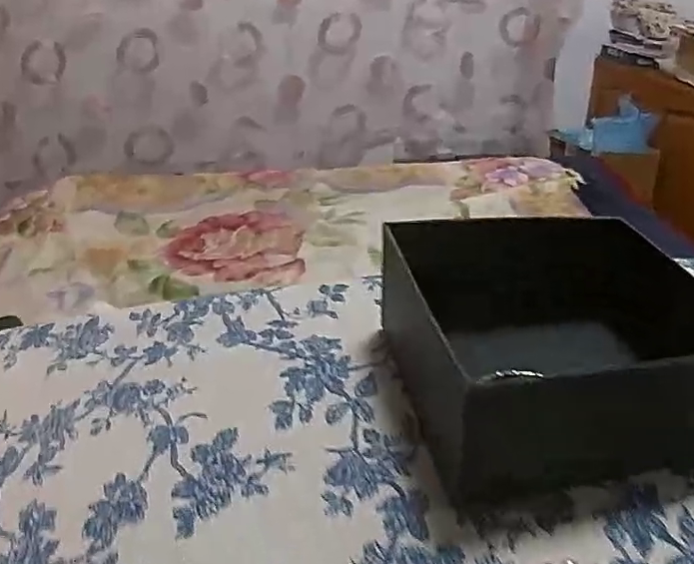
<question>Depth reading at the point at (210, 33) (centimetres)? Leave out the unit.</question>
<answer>184.9</answer>
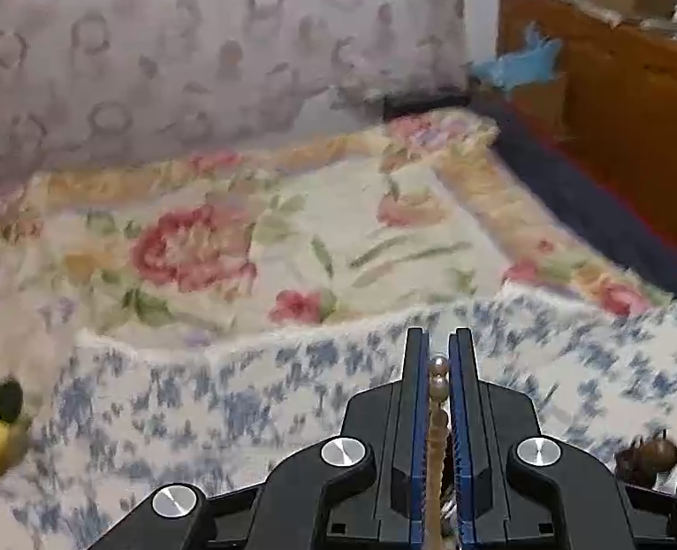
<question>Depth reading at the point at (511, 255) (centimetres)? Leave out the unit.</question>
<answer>94.7</answer>
